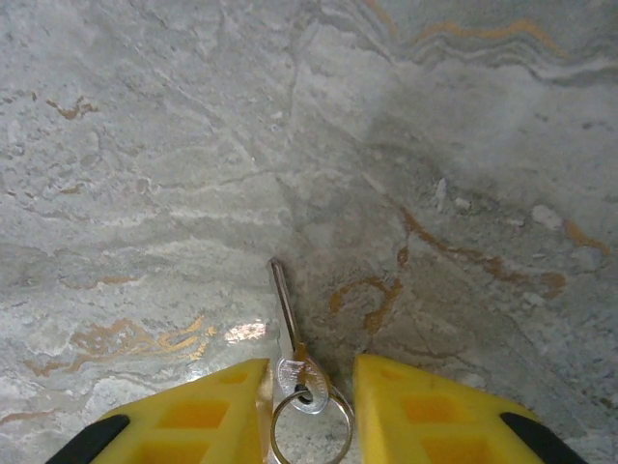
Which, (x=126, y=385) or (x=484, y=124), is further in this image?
(x=126, y=385)

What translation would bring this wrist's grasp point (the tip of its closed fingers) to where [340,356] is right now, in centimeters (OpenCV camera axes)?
(0.6, -0.5, 0.1)

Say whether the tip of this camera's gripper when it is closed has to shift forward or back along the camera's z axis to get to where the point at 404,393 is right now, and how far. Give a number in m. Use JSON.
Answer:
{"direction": "back", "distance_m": 0.022}

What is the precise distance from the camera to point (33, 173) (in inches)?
4.19

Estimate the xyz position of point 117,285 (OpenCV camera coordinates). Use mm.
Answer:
(-56, 15, 108)

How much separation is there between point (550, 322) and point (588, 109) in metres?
0.042

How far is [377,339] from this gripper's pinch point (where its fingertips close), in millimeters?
18

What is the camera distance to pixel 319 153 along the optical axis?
8.3 cm

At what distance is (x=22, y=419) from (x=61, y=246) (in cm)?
7.5

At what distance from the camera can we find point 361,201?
0.273 feet

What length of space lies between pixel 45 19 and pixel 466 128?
104 millimetres

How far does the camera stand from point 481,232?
0.255 feet

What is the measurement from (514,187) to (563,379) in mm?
44

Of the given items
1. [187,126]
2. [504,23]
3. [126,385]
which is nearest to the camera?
[504,23]

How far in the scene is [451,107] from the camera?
2.90 inches

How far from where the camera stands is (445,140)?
0.075m

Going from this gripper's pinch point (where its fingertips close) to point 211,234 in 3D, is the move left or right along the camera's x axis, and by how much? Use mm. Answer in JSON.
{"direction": "left", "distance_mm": 26}

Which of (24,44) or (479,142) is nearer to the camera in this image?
(479,142)

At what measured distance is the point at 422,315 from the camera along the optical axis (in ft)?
0.281

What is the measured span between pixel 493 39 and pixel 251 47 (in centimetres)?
4.9

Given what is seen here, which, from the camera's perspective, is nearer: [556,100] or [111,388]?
[556,100]

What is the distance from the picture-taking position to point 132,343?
0.112 metres

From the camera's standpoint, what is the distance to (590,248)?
73 mm

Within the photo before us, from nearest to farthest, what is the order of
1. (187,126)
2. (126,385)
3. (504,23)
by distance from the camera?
(504,23)
(187,126)
(126,385)

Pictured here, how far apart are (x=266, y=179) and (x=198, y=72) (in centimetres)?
2.9

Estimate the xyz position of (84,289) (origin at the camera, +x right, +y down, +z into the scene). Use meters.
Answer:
(-0.068, 0.017, 0.112)

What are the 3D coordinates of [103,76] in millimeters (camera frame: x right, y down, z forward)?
(-51, -39, 93)
